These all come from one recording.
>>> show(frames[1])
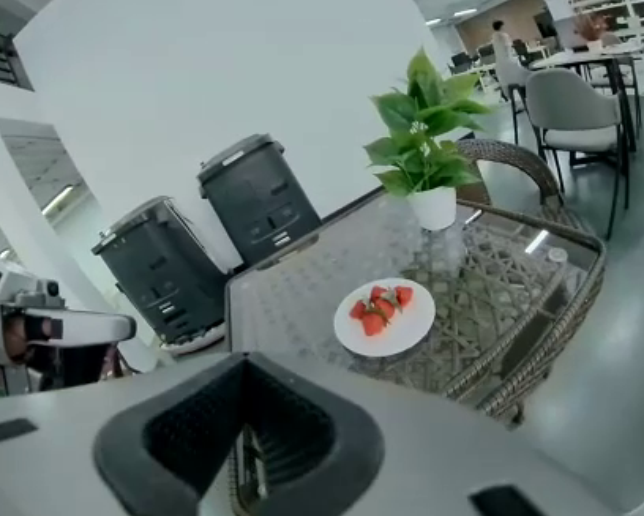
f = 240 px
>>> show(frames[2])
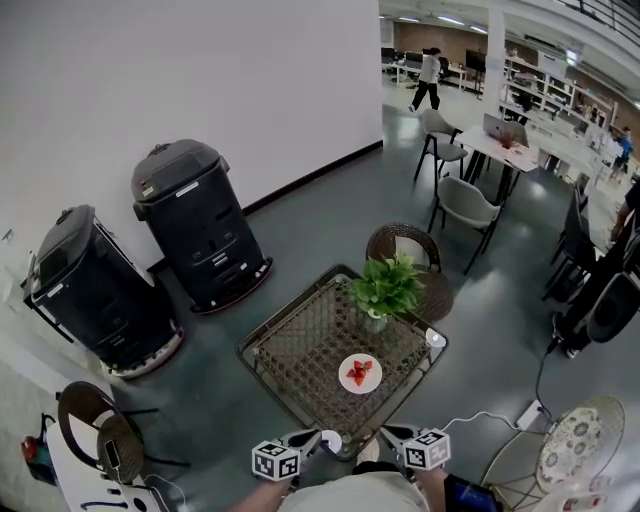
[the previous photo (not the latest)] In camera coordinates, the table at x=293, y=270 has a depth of 0.64 m.
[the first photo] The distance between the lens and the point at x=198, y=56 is 1.26 m.
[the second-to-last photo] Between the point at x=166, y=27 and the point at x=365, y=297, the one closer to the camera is the point at x=365, y=297.
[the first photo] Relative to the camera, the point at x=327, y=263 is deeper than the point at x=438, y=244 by 0.11 m.
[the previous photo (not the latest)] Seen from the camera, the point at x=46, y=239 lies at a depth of 0.90 m.
